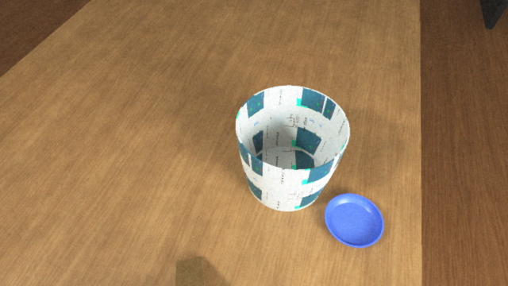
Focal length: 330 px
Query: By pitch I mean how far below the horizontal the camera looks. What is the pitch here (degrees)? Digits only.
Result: 52
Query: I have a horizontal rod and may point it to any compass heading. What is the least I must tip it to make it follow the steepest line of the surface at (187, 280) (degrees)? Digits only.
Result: 36
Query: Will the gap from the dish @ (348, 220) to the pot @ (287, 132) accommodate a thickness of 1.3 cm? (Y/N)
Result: Y.
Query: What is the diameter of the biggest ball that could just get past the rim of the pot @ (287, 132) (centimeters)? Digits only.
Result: 16.5
